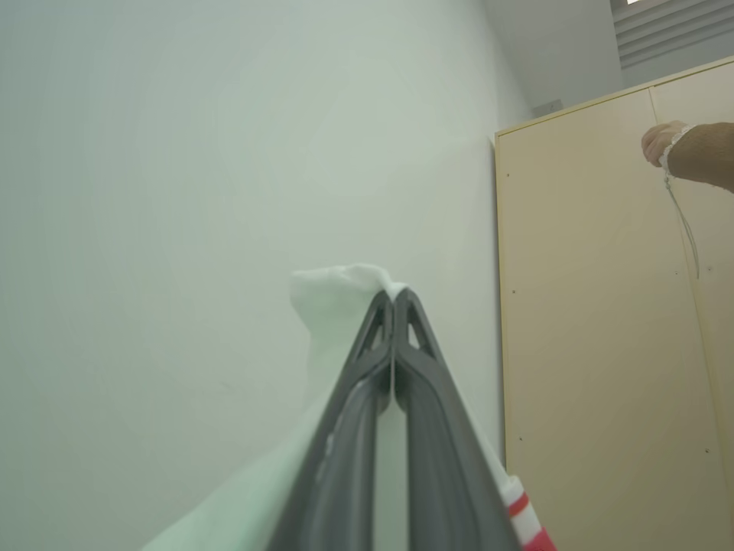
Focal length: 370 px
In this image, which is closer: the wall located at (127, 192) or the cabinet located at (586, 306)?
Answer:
The wall
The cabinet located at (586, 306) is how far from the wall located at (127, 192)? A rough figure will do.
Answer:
Around 103 centimetres
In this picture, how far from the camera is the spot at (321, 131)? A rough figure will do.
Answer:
Around 73 centimetres
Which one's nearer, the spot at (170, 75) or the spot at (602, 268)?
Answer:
The spot at (170, 75)
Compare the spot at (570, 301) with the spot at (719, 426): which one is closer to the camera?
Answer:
The spot at (719, 426)
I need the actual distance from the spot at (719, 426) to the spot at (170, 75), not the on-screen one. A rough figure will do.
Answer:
Around 119 centimetres
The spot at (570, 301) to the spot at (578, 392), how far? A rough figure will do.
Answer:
Around 25 centimetres
